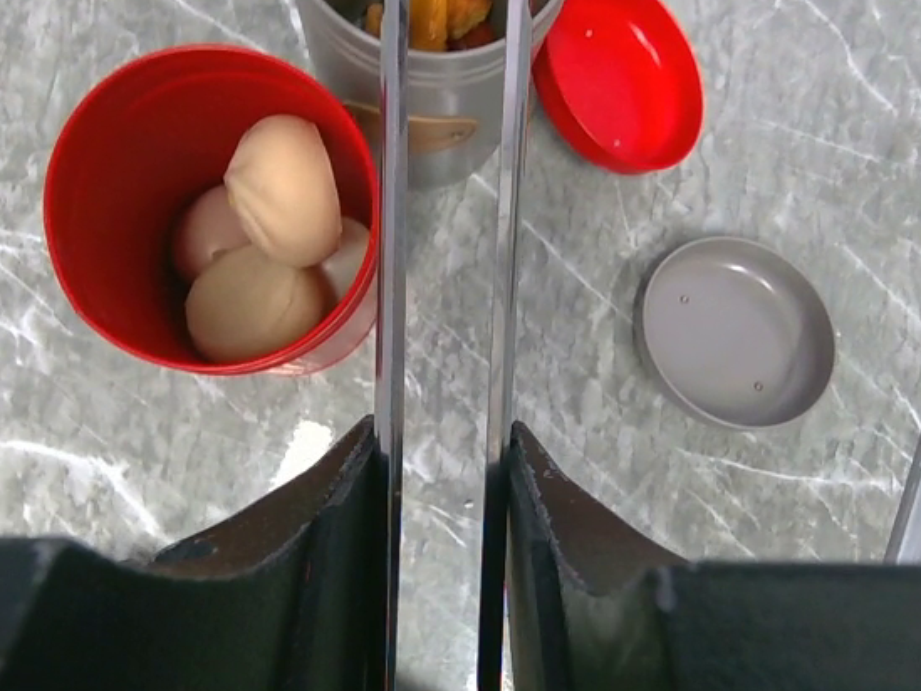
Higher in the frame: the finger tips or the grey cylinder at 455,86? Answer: the grey cylinder at 455,86
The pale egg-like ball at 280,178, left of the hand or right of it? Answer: left
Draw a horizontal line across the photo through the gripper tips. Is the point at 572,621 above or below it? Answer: below
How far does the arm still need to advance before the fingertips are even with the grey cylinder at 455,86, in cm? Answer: 14.2 centimetres
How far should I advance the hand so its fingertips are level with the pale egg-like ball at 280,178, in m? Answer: 0.119 metres
